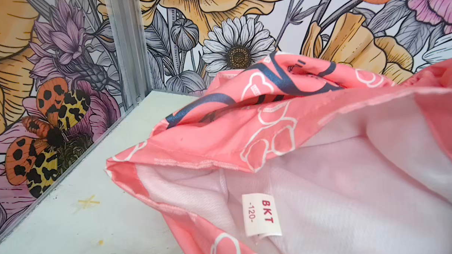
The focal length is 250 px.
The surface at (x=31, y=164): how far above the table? 0 millimetres
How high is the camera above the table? 206 millimetres
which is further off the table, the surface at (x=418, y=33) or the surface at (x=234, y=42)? the surface at (x=418, y=33)
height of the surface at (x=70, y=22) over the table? 120 millimetres
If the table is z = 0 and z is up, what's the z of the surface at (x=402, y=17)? 133 millimetres
